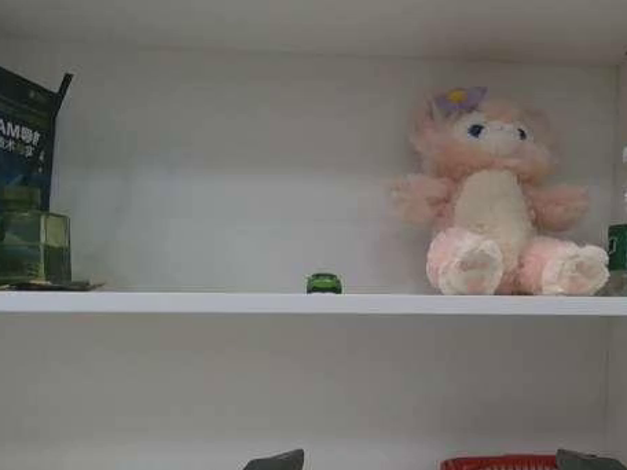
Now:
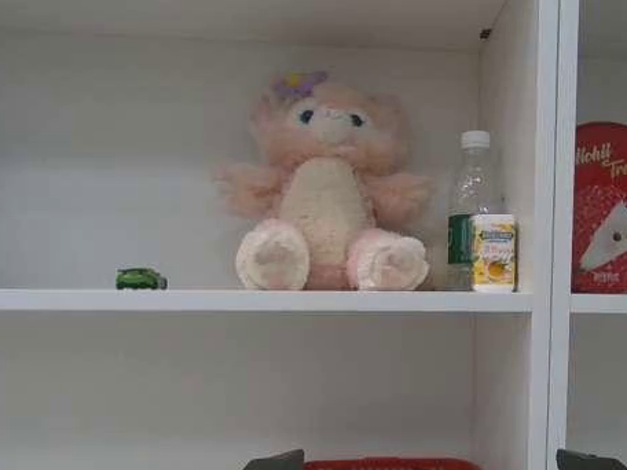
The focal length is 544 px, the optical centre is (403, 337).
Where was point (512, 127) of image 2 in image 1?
out of view
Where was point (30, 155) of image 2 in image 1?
[199, 167]
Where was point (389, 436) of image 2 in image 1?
[527, 434]
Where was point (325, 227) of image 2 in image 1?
[501, 235]
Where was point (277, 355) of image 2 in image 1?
[423, 356]
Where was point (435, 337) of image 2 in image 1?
[571, 339]
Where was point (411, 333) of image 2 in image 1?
[550, 335]
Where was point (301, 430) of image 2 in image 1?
[445, 429]
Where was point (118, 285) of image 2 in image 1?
[310, 289]
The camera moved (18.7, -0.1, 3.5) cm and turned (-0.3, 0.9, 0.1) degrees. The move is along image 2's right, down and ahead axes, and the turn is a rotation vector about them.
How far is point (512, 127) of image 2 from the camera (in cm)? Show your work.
In image 1: out of view, so can't triangulate
Depth by eye ≈ 58.1 cm
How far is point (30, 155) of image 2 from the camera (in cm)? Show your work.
In image 1: (199, 167)
Lens distortion: small
Corrected for the turn = (199, 167) rotated by (0.3, -0.9, -0.1) degrees = (189, 163)
Parallax in x = 189 - 30 = 159 px
Pixels from centre = 189 - 403 = -214 px
Depth = (focal length · move right - pixels from centre · move ahead) / parallax = (544 · 18.7 - (-214) · 3.5) / 159 = (10172.8 - (-749)) / 159 = 10921.8 / 159 = 68.7 cm
